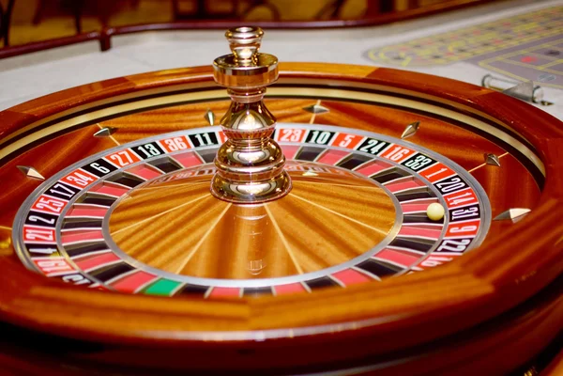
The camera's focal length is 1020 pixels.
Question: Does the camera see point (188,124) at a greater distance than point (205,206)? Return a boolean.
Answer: true

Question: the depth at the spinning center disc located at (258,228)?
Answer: 1079 mm

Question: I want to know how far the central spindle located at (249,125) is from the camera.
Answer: 1153 mm

